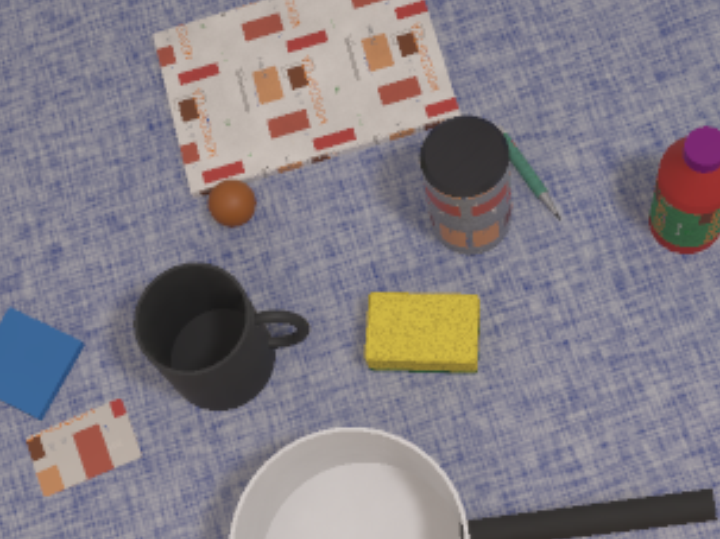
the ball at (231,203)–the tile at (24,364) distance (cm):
21.7
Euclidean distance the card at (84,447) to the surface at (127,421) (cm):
4.1
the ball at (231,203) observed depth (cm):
109.8
